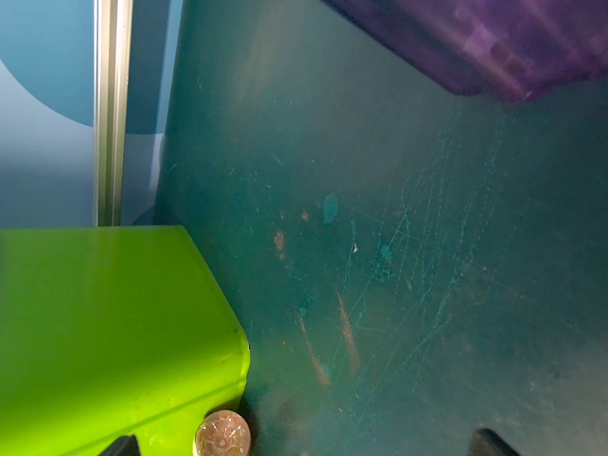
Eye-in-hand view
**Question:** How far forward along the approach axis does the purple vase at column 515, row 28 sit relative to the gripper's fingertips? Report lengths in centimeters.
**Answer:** 4.1 cm

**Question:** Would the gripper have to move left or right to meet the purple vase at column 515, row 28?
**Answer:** Right

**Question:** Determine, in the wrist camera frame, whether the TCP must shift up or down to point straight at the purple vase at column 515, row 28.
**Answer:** Up

